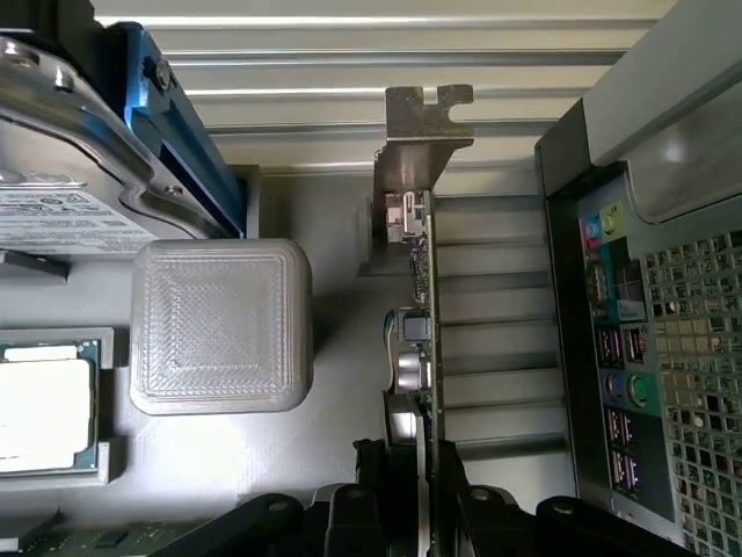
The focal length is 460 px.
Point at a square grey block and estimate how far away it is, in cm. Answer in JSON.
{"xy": [219, 325], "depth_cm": 7.3}
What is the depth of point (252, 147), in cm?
22.9
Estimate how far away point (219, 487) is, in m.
0.200
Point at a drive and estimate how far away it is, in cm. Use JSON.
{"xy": [58, 174], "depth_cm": 10.5}
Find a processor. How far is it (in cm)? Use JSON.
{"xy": [42, 406], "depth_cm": 18.5}
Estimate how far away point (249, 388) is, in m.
0.072
